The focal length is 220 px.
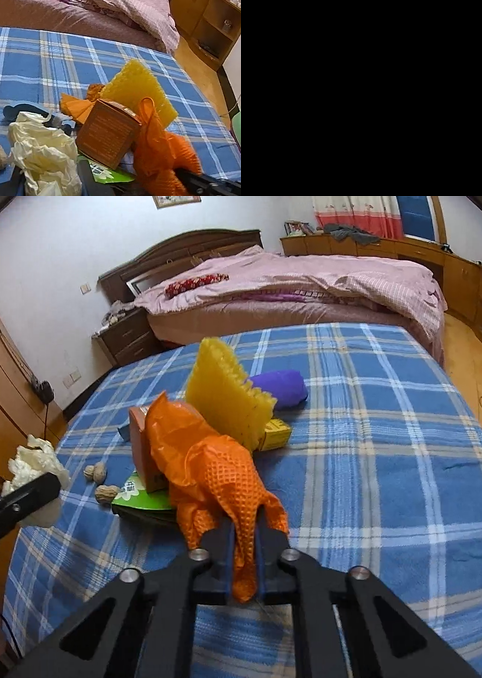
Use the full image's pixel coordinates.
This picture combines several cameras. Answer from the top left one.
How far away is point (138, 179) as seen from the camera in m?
0.20

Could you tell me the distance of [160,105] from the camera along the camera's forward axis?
0.23m

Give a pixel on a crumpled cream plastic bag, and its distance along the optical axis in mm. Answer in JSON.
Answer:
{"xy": [47, 158], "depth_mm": 91}

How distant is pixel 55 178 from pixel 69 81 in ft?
0.72

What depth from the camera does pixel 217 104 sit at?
1863 mm

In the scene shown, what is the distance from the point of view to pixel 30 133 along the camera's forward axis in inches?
3.89

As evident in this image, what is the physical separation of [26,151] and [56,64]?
0.792 ft

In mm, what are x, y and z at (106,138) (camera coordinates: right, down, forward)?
(-11, 34, 187)

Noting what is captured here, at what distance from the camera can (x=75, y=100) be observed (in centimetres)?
25.4

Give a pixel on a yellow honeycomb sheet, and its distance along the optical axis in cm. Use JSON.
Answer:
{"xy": [145, 90], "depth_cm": 23.3}

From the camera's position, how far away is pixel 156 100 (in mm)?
232

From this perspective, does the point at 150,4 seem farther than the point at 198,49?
No

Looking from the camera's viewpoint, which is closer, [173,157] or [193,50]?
[173,157]

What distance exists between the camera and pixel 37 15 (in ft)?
2.85

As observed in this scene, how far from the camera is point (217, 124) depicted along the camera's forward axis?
0.38 m

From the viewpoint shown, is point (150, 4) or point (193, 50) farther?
point (193, 50)

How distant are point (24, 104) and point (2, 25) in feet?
2.99

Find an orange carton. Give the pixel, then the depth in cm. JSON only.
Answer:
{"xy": [107, 135], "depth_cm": 18.8}

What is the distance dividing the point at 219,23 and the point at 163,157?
9.211 feet

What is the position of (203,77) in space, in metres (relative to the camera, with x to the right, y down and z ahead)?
(0.870, -0.206, 2.180)
